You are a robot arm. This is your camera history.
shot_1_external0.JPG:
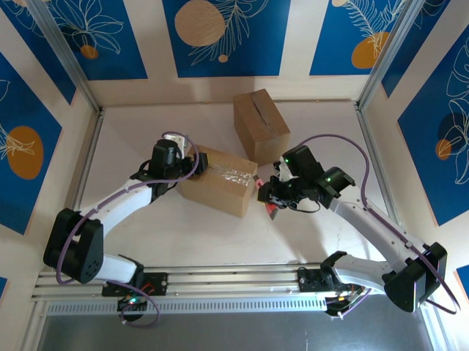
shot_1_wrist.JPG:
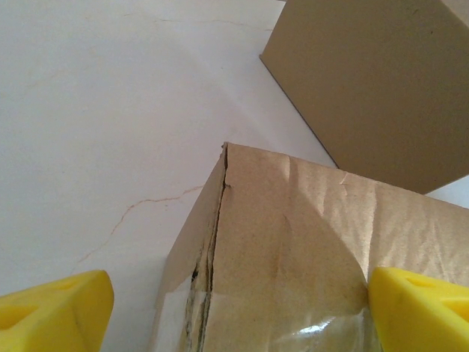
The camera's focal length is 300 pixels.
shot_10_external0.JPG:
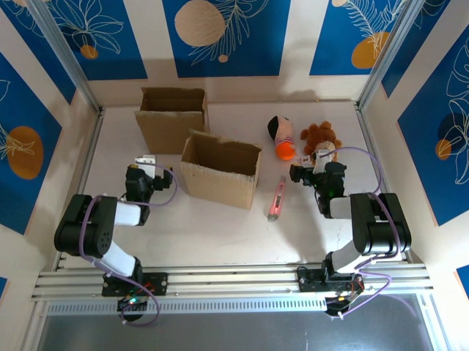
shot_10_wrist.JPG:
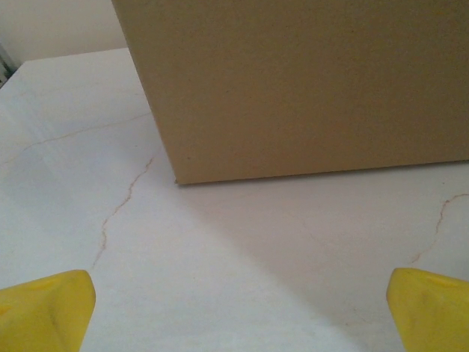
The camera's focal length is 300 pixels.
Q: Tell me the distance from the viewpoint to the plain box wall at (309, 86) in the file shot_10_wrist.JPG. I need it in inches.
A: 5.9
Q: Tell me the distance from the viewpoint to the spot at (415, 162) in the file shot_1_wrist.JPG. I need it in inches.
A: 9.7
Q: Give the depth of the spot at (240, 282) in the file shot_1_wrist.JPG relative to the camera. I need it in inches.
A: 3.3
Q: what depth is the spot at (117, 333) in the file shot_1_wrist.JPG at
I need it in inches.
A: 7.6
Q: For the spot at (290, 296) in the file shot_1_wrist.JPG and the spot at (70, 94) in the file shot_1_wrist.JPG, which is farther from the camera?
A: spot at (70, 94) in the file shot_1_wrist.JPG
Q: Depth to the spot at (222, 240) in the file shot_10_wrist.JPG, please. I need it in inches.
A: 7.1
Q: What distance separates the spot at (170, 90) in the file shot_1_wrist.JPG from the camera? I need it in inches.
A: 11.6
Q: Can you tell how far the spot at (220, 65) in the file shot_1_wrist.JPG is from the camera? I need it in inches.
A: 13.1
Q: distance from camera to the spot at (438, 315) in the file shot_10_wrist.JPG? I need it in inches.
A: 2.8
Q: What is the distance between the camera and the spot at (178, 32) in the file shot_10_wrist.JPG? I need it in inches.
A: 5.1
